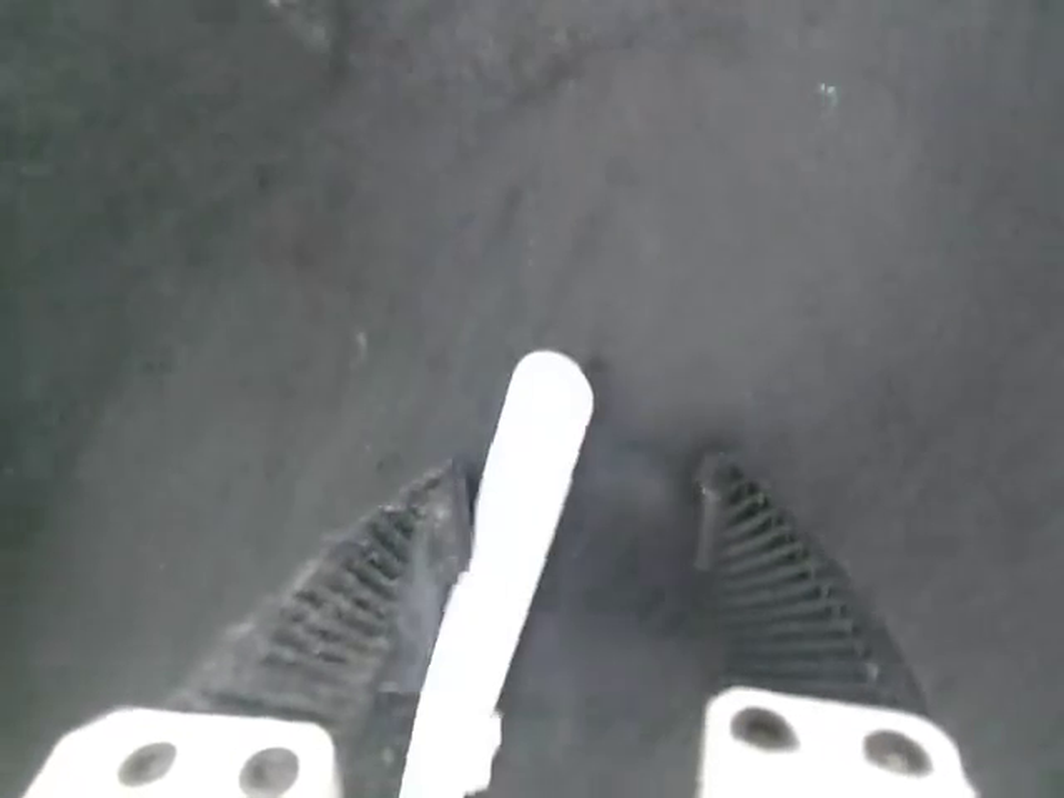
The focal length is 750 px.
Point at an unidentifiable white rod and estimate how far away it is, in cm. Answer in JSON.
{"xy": [524, 501], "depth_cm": 12.7}
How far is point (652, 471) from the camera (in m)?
0.13
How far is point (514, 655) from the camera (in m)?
0.14
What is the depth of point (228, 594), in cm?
13.6
